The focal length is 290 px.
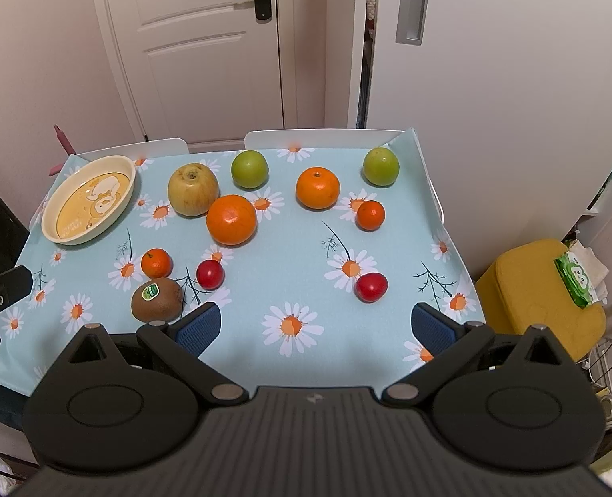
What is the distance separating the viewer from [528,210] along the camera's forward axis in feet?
2.300

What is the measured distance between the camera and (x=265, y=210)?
0.397 metres

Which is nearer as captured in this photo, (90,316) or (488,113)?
(90,316)

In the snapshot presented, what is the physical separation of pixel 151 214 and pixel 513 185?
81.0 centimetres

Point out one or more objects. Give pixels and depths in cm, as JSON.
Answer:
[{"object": "desk", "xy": [382, 245], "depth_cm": 36.0}]

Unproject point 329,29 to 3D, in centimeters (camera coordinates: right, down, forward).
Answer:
(7.0, -69.0, 75.6)

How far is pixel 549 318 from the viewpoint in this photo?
58.7cm

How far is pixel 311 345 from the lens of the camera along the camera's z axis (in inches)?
11.31

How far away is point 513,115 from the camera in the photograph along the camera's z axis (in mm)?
465

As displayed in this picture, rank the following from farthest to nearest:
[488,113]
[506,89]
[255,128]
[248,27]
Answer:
[255,128], [248,27], [488,113], [506,89]

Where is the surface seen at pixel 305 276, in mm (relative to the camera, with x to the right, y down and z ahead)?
(-1, 31, 336)

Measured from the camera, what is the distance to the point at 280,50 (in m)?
1.045

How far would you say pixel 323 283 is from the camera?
0.330m

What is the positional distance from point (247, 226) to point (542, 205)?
33.76 inches

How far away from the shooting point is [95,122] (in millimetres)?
994

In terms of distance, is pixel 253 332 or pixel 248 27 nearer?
pixel 253 332

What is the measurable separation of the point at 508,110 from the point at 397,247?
42.2cm

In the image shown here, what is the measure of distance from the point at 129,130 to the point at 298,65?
3.071 feet
